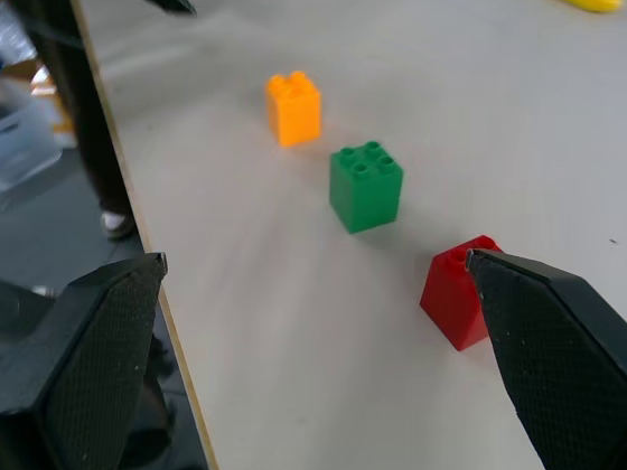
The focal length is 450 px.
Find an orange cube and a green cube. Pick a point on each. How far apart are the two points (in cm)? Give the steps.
Orange cube: pixel (293, 96), depth ≈ 30.6 cm
Green cube: pixel (365, 176), depth ≈ 24.3 cm
Gap across the image ≈ 7.4 cm
Depth gap = 30.6 - 24.3 = 6.3 cm
Total distance = sqrt(gap across the image^2 + depth gap^2) = sqrt(7.4^2 + 6.3^2) = 9.7 cm
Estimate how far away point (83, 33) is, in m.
0.498
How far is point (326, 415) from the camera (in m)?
0.194
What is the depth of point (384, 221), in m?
0.270
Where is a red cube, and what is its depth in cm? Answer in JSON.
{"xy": [450, 299], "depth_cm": 20.2}
